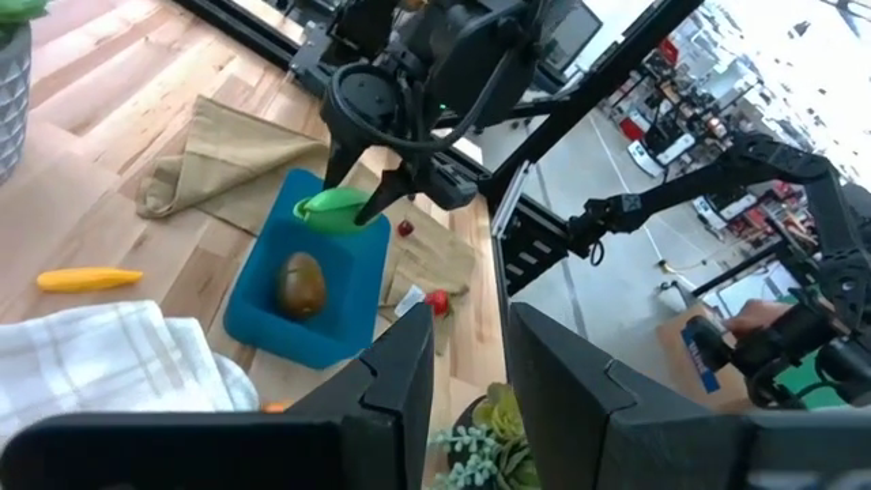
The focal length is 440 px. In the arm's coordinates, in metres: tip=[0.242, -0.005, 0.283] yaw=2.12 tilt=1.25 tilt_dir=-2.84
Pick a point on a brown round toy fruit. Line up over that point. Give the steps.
Brown round toy fruit: pixel (301, 276)
Spot straight below the gripper: below the image
Gap right in the image ~ 0.012 m
Gap up in the image ~ 0.218 m
Image right, in the arm's axes = (cos(yaw), sin(yaw)) = (cos(2.12), sin(2.12)) = (-0.522, 0.853)
Image up, in the arm's axes = (-sin(yaw), cos(yaw)) = (-0.853, -0.522)
Move = gap right * image right + gap up * image up = 0.012 * (-0.522, 0.853) + 0.218 * (-0.853, -0.522) = (-0.192, -0.104) m
Target = tip + move = (0.242, -0.005) + (-0.192, -0.104) = (0.050, -0.109) m
Distance to move = sqrt((-0.192)**2 + (-0.104)**2) = 0.218 m
Already lined up (within 0.02 m)? 0.218 >= 0.02, so no
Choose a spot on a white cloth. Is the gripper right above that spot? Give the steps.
White cloth: pixel (106, 358)
Spot straight below the gripper: below the image
Gap right in the image ~ -0.093 m
Gap up in the image ~ 0.100 m
Image right, in the arm's axes = (cos(yaw), sin(yaw)) = (cos(2.12), sin(2.12)) = (-0.522, 0.853)
Image up, in the arm's axes = (-sin(yaw), cos(yaw)) = (-0.853, -0.522)
Move = gap right * image right + gap up * image up = -0.093 * (-0.522, 0.853) + 0.100 * (-0.853, -0.522) = (-0.037, -0.132) m
Target = tip + move = (0.242, -0.005) + (-0.037, -0.132) = (0.205, -0.137) m
Distance to move = sqrt((-0.037)**2 + (-0.132)**2) = 0.137 m
Lined up (within 0.02 m)? 0.137 >= 0.02, so no
